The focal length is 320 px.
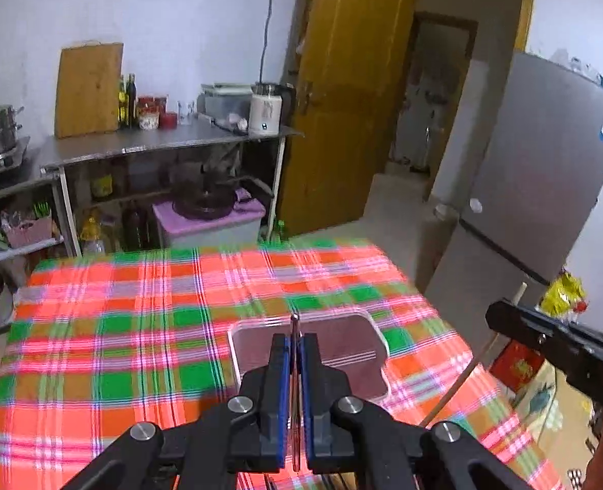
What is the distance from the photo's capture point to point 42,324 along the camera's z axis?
0.36 m

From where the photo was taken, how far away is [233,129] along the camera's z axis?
1381 mm

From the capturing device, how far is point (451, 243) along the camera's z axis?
49.35 inches

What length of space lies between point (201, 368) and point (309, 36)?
1.53 metres

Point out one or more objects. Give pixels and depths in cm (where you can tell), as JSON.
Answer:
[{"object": "open wooden door", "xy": [352, 83], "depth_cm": 163.7}, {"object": "thin dark metal chopstick", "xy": [296, 326]}, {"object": "clear rectangular plastic box", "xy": [352, 349]}, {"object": "plaid-clothed table", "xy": [122, 364], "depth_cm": 34.5}, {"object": "grey fridge", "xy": [531, 185], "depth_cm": 91.7}, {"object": "steel counter", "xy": [158, 144], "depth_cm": 108.9}]

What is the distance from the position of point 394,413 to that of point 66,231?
4.113 ft

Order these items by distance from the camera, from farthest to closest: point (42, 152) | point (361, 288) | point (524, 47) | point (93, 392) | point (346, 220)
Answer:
point (346, 220)
point (524, 47)
point (42, 152)
point (361, 288)
point (93, 392)

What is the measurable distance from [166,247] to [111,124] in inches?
25.89

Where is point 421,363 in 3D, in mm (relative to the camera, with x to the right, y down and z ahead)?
(188, 182, 441)

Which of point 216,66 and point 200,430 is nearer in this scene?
point 200,430

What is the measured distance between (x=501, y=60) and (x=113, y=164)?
3.04 meters

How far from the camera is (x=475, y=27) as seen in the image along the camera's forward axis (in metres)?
2.10

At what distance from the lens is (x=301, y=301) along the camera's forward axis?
51.5 centimetres

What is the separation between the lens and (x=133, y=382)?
1.079 feet

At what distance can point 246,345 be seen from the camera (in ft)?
0.97

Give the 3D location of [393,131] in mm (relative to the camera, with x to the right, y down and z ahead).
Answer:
(1039, -1301, 3303)

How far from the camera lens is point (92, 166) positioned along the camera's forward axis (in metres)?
1.20

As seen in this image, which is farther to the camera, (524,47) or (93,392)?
(524,47)
